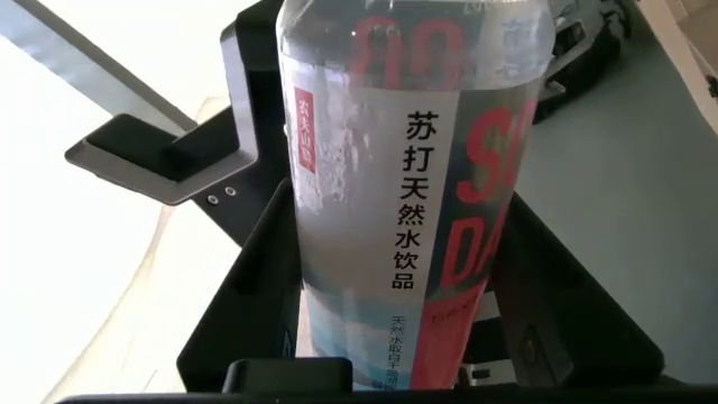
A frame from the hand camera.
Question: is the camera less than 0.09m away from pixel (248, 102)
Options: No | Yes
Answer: No

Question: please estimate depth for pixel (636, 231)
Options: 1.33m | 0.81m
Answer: 1.33m

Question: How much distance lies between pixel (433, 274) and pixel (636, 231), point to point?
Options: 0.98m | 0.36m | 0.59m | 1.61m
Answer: 1.61m

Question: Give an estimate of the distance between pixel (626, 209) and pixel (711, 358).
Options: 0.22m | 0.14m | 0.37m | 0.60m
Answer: 0.60m

